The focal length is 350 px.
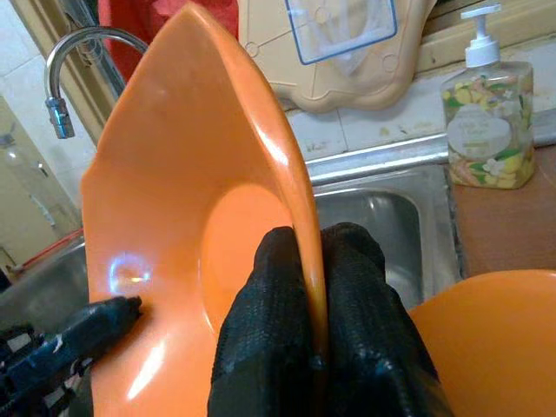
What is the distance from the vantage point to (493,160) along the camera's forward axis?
0.359 meters

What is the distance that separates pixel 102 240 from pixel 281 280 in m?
0.188

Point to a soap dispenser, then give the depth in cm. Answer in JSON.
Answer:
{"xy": [488, 112], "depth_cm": 34.0}

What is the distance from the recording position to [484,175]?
1.228 feet

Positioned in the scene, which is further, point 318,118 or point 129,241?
point 318,118

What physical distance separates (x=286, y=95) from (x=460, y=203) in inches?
11.67

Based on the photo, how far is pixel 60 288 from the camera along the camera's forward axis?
0.685 m

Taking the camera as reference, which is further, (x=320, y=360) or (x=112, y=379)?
(x=112, y=379)

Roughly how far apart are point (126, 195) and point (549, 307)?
0.249 metres

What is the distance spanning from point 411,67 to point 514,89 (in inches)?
6.24

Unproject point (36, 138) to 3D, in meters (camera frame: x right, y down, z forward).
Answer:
(-0.558, -0.158, 0.811)

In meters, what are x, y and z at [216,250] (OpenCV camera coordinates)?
(-0.034, 0.026, 0.200)

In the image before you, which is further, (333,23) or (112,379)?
(333,23)

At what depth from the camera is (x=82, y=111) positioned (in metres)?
0.704

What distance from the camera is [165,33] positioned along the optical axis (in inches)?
4.87

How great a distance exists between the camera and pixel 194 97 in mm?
149

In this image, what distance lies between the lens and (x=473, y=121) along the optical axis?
354mm

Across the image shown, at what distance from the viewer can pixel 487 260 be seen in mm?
294
